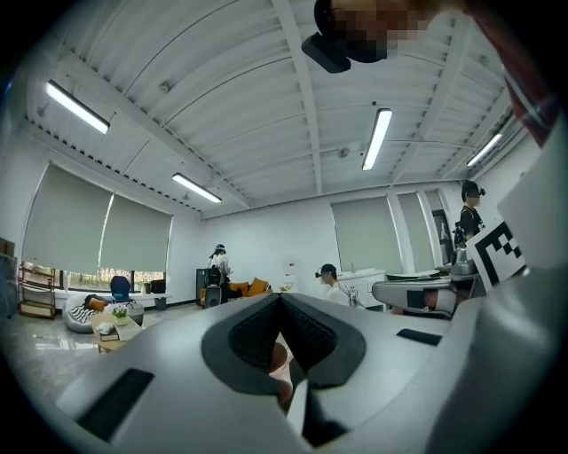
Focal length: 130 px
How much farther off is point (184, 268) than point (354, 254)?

0.4 meters

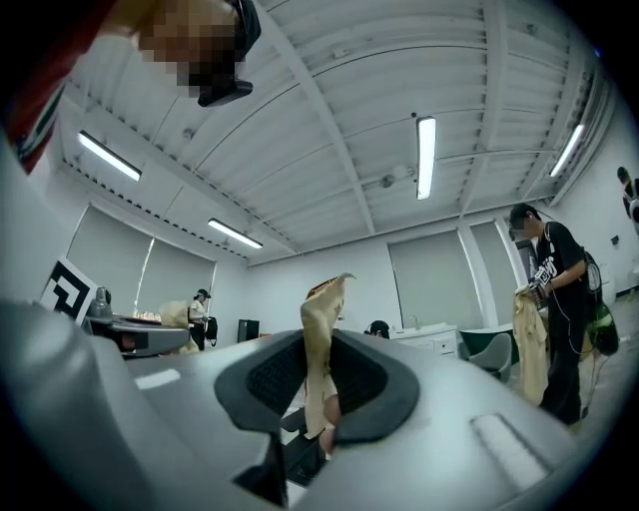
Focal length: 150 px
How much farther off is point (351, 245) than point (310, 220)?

0.4 meters

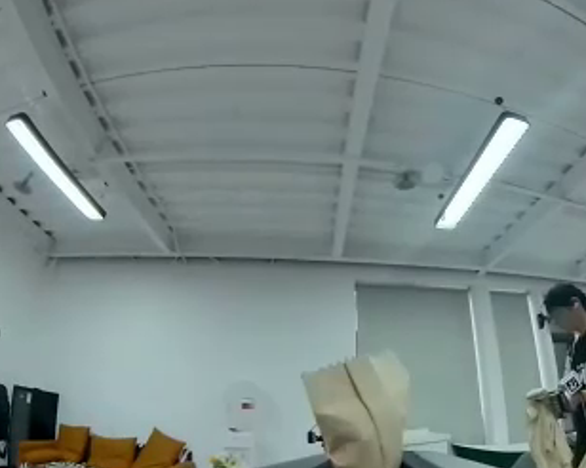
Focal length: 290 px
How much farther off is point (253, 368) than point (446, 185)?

0.6 meters

